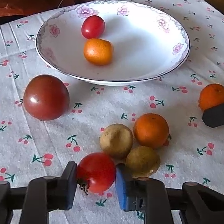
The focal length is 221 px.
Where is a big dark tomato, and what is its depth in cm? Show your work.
Position in the image: (46, 97)
Edges: (23, 97), (69, 97)
Size in the image = 69 - 23 = 46 px
Real size ≈ 4.2 cm
Depth = focal length · real size / size in the image = 221 · 4.2 / 46 = 20.2 cm
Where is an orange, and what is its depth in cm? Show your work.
Position in the image: (151, 130)
Edges: (133, 125), (169, 135)
Size in the image = √((169 - 133)² + (135 - 125)²) = 37 px
Real size ≈ 3.1 cm
Depth = focal length · real size / size in the image = 221 · 3.1 / 37 = 18.5 cm
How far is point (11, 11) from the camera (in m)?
0.309
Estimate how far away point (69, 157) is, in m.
0.184
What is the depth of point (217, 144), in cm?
18.6
